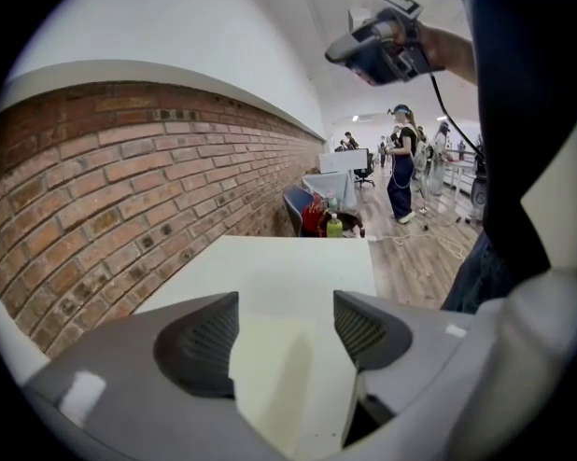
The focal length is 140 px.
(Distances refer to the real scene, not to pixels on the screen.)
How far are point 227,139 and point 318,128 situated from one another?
2574 millimetres

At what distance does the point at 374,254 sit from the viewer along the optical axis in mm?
1251

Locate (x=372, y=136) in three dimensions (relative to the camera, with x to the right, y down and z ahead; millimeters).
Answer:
(2358, -2624, 3098)

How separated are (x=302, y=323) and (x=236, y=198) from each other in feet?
2.247

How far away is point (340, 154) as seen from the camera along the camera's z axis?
1.532 meters

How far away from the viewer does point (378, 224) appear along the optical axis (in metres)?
1.670

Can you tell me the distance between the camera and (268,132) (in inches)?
39.51

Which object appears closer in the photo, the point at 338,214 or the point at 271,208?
the point at 338,214

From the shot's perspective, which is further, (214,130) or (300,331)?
(214,130)

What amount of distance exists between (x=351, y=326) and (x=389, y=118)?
479.8 centimetres

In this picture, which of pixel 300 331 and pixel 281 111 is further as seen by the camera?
pixel 281 111

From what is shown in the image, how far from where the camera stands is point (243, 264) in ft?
1.377

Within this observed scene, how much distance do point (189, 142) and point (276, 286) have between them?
63.6 centimetres

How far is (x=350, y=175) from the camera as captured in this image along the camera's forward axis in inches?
66.78

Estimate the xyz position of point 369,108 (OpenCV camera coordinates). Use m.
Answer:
(2.146, -3.202, 2.619)

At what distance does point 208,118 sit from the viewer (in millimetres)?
496

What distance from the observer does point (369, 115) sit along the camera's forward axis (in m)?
2.774

